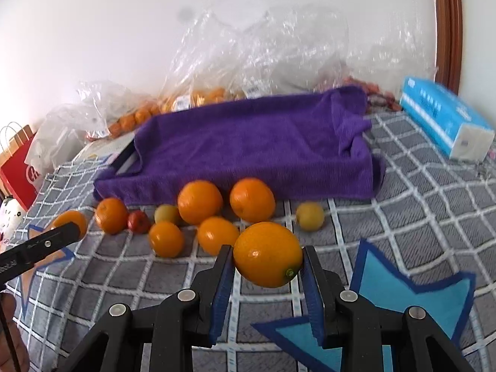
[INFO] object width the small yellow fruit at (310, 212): 0.9 inches
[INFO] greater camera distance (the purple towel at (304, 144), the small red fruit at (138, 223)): The purple towel
